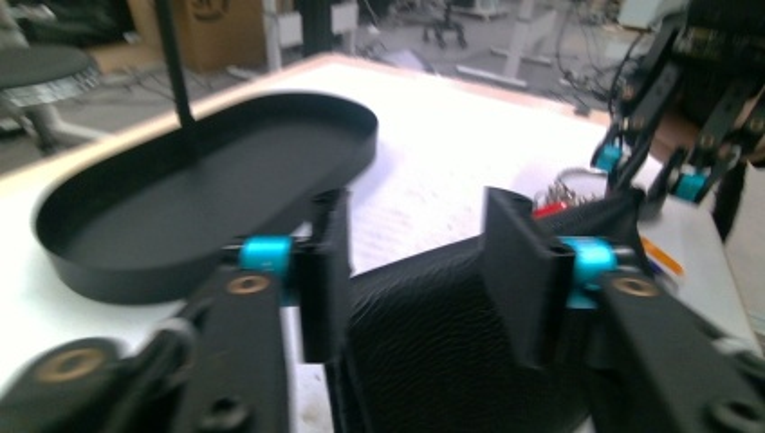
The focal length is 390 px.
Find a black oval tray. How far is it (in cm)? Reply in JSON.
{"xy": [136, 222], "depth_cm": 28.6}
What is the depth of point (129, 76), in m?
2.262
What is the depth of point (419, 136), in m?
0.434
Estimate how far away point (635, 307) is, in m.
0.064
